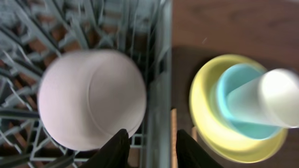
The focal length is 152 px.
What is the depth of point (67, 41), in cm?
25.1
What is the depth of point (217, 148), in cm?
25.0
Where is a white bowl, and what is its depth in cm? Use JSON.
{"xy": [91, 97], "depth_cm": 13.0}
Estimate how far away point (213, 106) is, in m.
0.257
